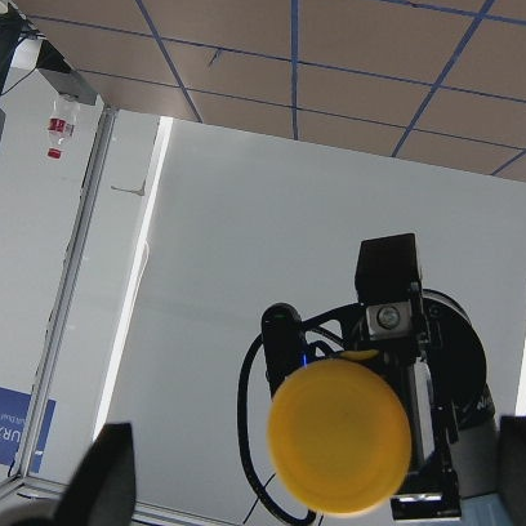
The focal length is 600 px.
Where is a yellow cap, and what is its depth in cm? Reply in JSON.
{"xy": [338, 422], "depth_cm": 18.7}
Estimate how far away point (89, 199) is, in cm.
147.1
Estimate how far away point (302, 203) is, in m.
2.592
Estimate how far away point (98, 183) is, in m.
1.487
